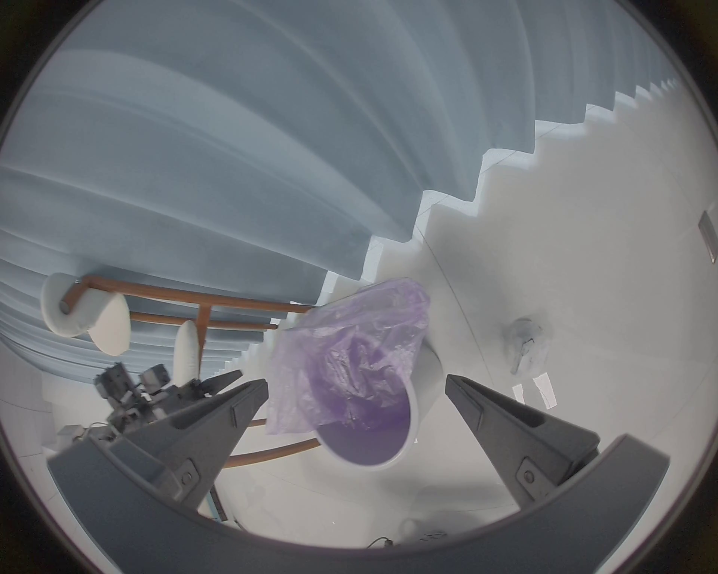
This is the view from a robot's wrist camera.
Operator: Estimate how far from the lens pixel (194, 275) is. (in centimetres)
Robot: 36.0 centimetres
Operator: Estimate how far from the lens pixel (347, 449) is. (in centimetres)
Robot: 27.0 centimetres
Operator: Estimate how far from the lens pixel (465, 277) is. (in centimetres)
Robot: 40.5 centimetres
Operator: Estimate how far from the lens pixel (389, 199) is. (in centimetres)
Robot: 35.9 centimetres
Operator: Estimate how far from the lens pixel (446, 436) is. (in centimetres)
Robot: 35.9 centimetres
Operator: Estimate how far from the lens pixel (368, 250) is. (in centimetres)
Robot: 58.7 centimetres
